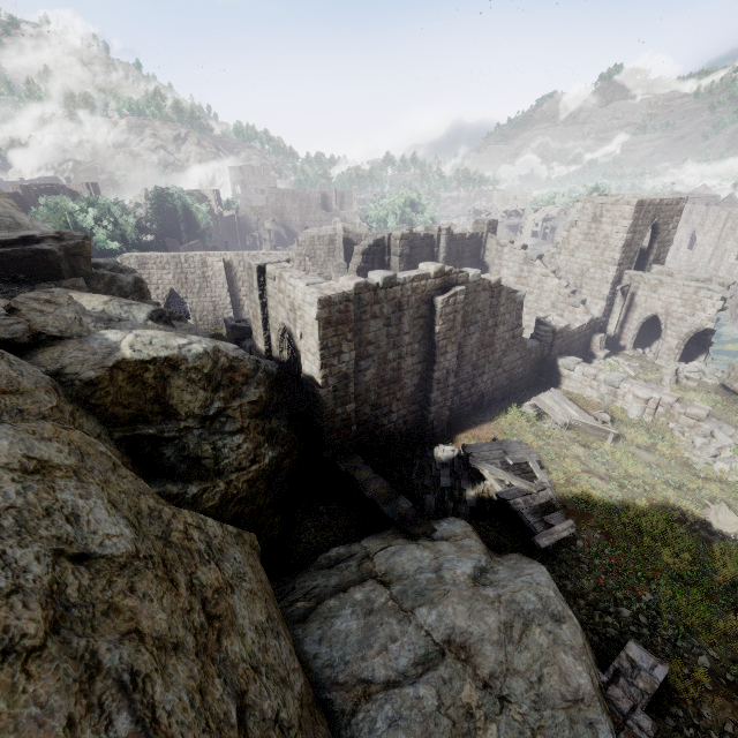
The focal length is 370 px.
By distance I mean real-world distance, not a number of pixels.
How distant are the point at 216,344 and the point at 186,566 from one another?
563 cm

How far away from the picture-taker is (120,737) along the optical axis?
3.22m

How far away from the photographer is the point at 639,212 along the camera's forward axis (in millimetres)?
24016

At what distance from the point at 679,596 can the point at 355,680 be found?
8.46m

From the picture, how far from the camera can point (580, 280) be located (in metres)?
27.8

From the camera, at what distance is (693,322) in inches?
903

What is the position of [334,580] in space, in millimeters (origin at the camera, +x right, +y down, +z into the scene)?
(-849, 5282, 9211)

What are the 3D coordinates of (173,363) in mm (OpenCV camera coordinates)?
(-4486, -119, 8469)

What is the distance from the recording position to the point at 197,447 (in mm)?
8422

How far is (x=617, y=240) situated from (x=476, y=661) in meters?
27.1

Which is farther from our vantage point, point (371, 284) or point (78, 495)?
point (371, 284)

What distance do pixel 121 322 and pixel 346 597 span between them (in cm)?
905

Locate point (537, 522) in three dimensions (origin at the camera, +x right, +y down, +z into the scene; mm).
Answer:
(5236, 4772, 11438)

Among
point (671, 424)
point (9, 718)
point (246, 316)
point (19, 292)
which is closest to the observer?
point (9, 718)

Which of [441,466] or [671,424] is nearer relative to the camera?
[441,466]

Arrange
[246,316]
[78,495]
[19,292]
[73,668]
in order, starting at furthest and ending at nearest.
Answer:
1. [246,316]
2. [19,292]
3. [78,495]
4. [73,668]

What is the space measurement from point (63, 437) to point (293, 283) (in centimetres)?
814

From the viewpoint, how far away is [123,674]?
3574 mm

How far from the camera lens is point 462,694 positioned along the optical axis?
6.80 meters

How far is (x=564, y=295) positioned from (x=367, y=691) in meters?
24.1

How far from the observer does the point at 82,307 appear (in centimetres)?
920

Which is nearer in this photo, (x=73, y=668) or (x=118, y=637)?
(x=73, y=668)

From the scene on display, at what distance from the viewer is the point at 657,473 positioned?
14148 mm
